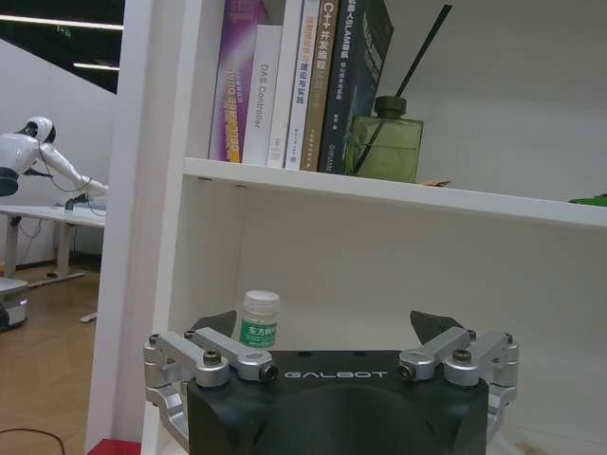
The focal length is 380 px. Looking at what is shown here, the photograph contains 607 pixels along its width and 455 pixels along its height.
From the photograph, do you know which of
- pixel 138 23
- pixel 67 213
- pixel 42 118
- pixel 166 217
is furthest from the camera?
pixel 67 213

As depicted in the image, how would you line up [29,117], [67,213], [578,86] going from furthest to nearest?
[29,117] > [67,213] > [578,86]

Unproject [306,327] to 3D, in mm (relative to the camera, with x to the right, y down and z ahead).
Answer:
(5, 162, 630)

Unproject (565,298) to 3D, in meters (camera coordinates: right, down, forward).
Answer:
(0.408, 0.103, 0.573)

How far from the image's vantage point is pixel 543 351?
0.581 metres

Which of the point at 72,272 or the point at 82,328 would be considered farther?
the point at 72,272

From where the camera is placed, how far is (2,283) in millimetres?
2415

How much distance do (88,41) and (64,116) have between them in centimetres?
149.5

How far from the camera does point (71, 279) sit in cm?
369.0

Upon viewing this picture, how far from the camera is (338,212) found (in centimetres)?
61.3

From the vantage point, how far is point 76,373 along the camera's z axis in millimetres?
2002

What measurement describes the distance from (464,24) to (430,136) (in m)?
0.179

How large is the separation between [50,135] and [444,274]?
2968mm

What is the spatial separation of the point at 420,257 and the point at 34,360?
2.358 metres

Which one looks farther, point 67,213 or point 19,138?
point 67,213

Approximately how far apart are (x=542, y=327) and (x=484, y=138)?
31.1 centimetres

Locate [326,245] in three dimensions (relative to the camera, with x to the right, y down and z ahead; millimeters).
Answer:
(38, 22, 618)

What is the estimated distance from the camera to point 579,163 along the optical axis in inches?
22.03

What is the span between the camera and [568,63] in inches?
21.83

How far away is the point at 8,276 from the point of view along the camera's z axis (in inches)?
120.60

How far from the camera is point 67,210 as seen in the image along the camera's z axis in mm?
3010

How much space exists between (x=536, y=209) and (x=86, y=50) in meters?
5.776

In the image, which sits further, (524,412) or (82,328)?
(82,328)
